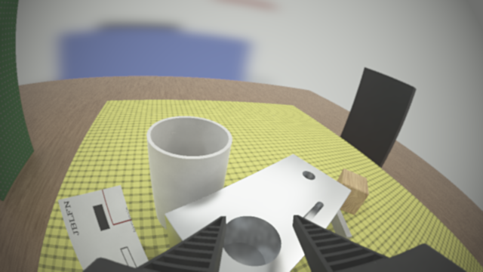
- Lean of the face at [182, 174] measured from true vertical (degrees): 0 degrees
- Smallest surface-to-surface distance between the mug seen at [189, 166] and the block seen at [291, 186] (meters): 0.011 meters
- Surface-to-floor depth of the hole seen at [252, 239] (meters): 0.041 meters
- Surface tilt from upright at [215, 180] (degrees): 0 degrees
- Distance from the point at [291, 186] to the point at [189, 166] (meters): 0.097 meters
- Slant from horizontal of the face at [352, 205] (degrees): 90 degrees
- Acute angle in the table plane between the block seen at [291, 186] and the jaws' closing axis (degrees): 44 degrees
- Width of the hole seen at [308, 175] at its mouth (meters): 0.016 meters
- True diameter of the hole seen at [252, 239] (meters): 0.042 meters
